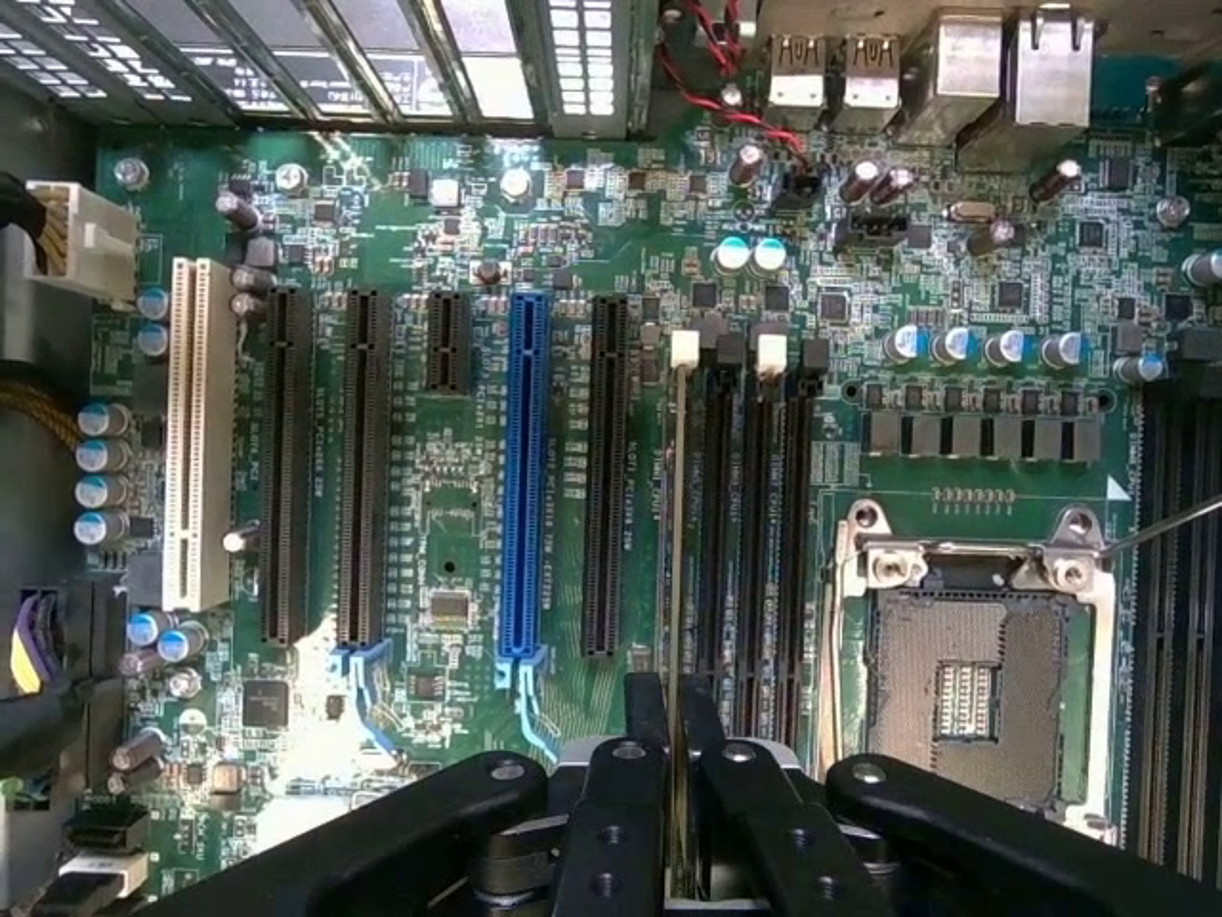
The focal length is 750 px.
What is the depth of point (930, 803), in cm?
9.7
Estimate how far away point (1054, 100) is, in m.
0.165
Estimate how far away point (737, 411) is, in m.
0.194
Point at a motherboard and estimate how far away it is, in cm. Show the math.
Pixel: (499, 428)
Opposite edges: (86, 515), (1136, 490)
Apparent size = sqrt((1136 - 86)^2 + (515 - 490)^2) = 1050 px
True size: about 27.0 cm
Distance from the camera = focal length * true size / apparent size = 750 * 27.0 / 1050 = 19.3 cm
